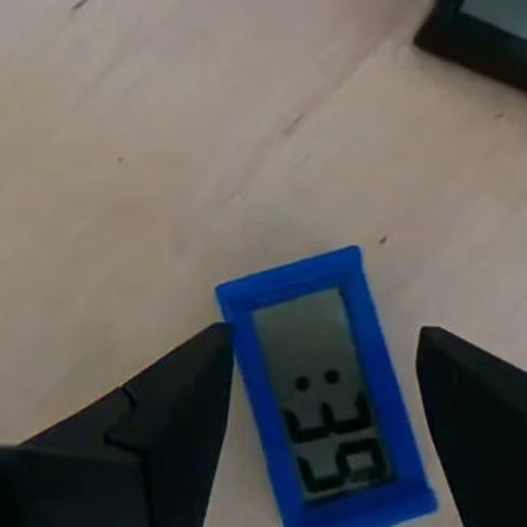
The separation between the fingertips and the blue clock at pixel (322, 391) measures 14 mm.
